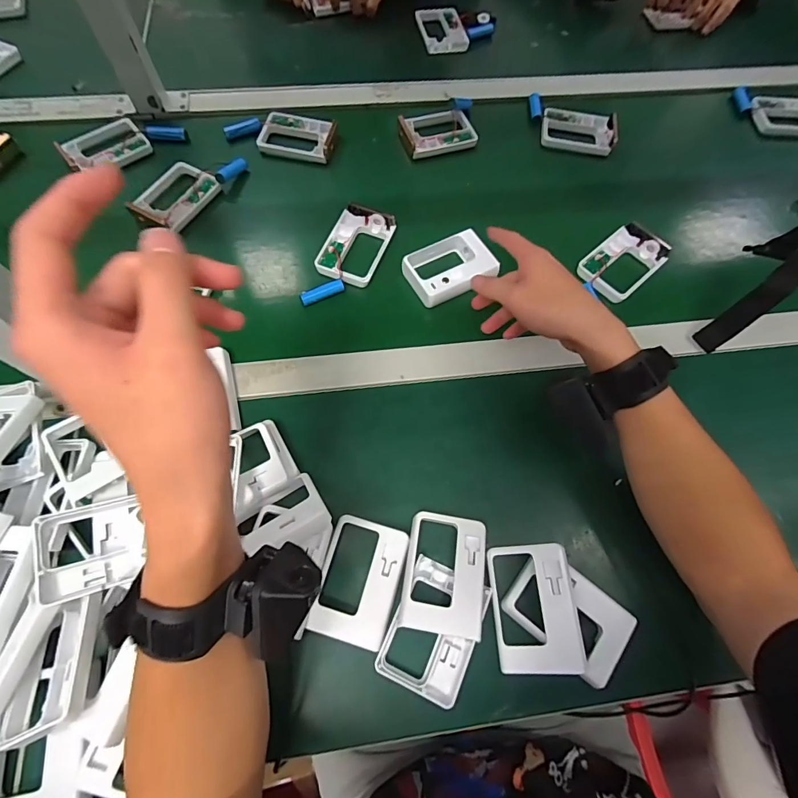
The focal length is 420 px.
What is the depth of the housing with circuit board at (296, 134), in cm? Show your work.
Opposite edges: (260, 131), (333, 145)
Real size ≈ 10.0 cm
Apparent size = √((333 - 260)² + (145 - 131)²) = 74 px
Depth = focal length × real size / apparent size = 420 × 10.0 / 74 = 56.8 cm
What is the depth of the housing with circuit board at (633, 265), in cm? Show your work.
Opposite edges: (594, 291), (654, 235)
Real size ≈ 9.8 cm
Apparent size = √((654 - 594)² + (291 - 235)²) = 82 px
Depth = focal length × real size / apparent size = 420 × 9.8 / 82 = 50.2 cm
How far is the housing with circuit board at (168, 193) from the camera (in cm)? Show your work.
Opposite edges: (142, 227), (209, 172)
Real size ≈ 10.5 cm
Apparent size = √((209 - 142)² + (227 - 172)²) = 87 px
Depth = focal length × real size / apparent size = 420 × 10.5 / 87 = 50.7 cm
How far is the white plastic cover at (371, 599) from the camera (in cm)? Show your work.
Opposite edges: (377, 523), (339, 641)
Real size ≈ 10.5 cm
Apparent size = √((377 - 339)² + (641 - 523)²) = 124 px
Depth = focal length × real size / apparent size = 420 × 10.5 / 124 = 35.6 cm
